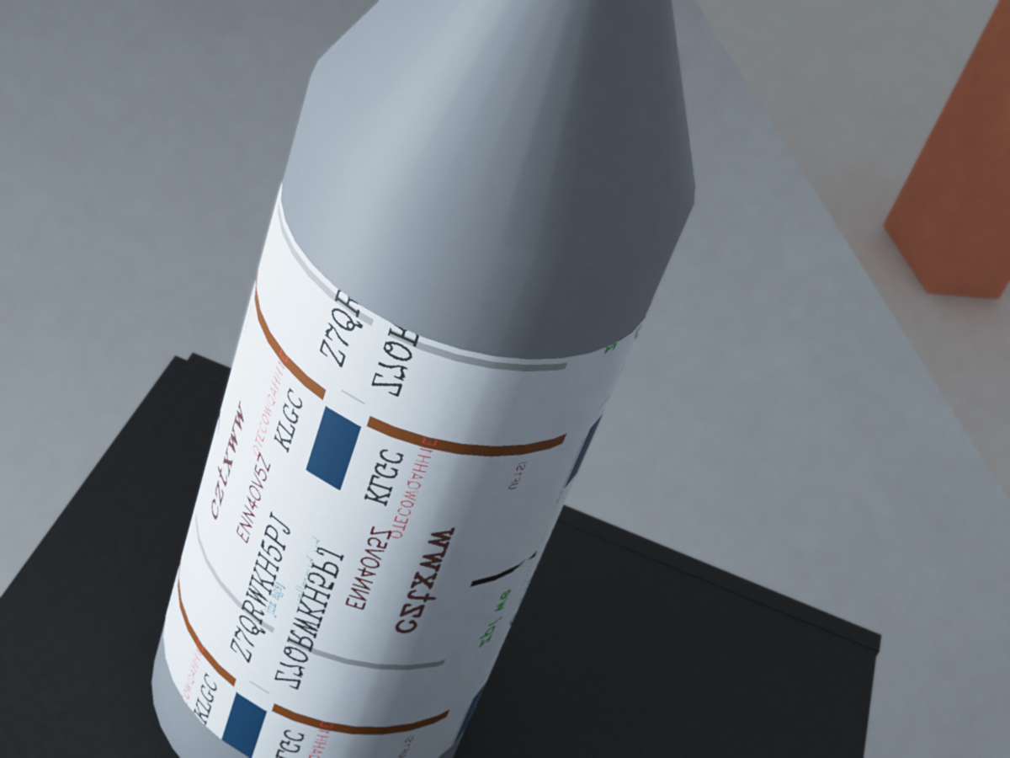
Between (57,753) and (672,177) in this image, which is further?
(57,753)

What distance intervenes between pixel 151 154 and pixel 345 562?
2.699 ft

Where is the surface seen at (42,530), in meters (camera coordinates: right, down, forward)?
(-0.216, 0.070, 0.859)

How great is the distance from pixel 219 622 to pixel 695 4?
122.1 centimetres

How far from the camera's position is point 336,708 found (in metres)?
0.357

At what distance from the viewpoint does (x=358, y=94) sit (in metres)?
0.296

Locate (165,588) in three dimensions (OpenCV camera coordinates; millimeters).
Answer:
(-77, 48, 418)

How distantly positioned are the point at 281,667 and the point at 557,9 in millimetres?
142

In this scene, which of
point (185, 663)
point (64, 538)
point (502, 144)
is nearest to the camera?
point (502, 144)

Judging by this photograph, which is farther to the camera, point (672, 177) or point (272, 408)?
point (272, 408)

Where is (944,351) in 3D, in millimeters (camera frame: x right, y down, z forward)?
(580, -36, 2426)

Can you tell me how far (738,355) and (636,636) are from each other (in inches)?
27.55

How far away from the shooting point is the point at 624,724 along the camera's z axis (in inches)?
16.85

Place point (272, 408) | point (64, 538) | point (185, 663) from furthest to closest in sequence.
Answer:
point (64, 538) > point (185, 663) > point (272, 408)

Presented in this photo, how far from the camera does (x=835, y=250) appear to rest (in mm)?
1271

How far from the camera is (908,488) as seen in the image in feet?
3.558

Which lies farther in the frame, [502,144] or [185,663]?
[185,663]

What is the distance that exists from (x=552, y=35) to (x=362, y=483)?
0.087 meters

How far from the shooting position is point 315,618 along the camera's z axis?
1.126 ft

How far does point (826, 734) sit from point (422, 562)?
0.508 ft

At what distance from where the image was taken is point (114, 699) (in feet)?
1.280

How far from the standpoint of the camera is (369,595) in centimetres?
33.8

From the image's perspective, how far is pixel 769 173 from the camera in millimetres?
1327
